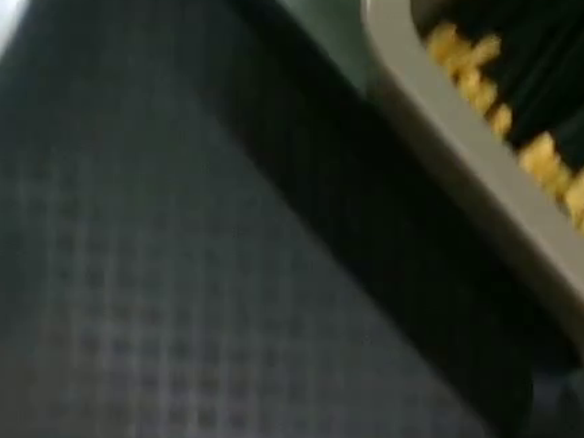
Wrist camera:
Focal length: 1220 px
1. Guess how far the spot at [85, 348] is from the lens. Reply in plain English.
The picture puts the spot at [85, 348] at a depth of 399 mm.
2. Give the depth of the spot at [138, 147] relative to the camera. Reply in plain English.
The spot at [138, 147] sits 414 mm from the camera.
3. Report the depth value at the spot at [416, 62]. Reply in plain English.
From the look of it, the spot at [416, 62] is 356 mm from the camera.
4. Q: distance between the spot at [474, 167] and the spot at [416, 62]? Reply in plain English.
As the crow flies, the spot at [474, 167] to the spot at [416, 62] is 35 mm.
